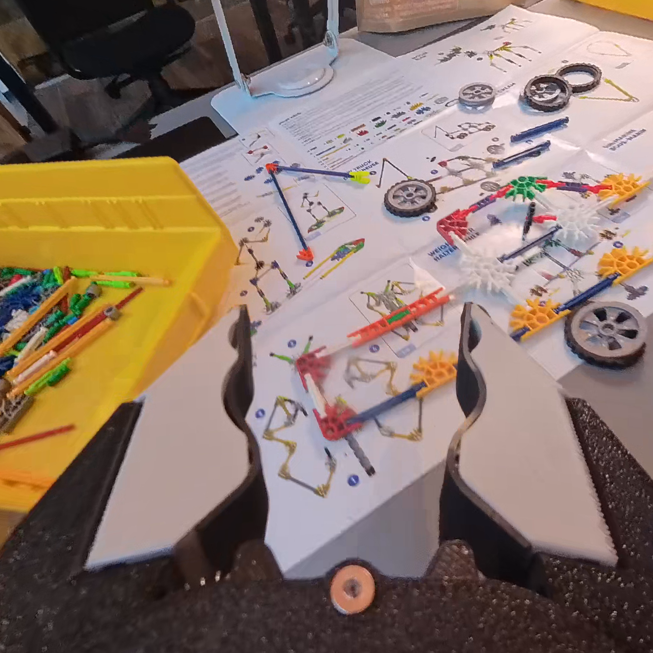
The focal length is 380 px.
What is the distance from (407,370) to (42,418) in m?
0.262

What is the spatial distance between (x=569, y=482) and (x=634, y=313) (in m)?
0.204

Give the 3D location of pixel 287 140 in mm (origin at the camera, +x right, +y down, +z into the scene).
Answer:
(-41, -209, 453)

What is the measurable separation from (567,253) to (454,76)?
29.8cm

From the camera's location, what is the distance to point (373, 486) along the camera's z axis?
0.208 metres

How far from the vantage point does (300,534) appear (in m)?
0.204

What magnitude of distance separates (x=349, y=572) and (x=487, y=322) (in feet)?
0.288

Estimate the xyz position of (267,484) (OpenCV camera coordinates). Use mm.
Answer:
(-33, 93, 225)

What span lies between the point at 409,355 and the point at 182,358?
17.2 centimetres

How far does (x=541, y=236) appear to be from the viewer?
269mm

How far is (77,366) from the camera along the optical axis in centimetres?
31.6

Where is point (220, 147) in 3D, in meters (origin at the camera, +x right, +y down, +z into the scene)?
(-0.118, -0.205, 0.470)

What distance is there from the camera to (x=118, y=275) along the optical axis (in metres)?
0.366

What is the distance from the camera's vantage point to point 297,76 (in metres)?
0.527

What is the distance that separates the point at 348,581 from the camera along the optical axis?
0.053m

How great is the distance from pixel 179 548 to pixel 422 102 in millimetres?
492

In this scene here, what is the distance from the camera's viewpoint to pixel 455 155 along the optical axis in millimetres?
366

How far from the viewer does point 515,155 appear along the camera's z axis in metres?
0.336
